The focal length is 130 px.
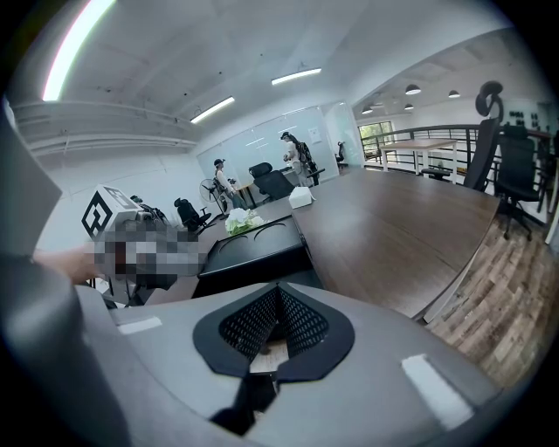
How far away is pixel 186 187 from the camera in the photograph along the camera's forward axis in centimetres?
333.3

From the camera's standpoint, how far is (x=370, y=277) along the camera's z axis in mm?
185

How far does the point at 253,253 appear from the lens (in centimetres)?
26.1

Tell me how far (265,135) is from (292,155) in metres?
1.525

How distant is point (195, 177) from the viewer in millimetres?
3754

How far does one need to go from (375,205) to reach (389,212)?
0.067 m

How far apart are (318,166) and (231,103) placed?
3319 mm

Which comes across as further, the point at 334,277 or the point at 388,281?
the point at 334,277

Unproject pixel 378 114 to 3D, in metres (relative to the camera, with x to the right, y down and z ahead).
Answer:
(3.335, -3.537, 3.138)

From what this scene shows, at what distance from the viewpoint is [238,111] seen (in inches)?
126.95

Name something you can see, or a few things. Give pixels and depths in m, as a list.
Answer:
- table (392, 235): 0.239 m
- flowers (243, 223): 0.455 m
- container (254, 250): 0.270 m
- white box (300, 197): 0.573 m

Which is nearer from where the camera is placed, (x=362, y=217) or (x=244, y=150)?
(x=362, y=217)

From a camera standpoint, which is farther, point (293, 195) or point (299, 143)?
point (299, 143)

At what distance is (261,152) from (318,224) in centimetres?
387.3

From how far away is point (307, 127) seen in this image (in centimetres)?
340.2

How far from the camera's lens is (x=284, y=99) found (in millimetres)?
3085

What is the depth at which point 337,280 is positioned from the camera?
0.208 metres

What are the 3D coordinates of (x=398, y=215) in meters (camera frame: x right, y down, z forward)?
(0.317, -0.010, 0.284)
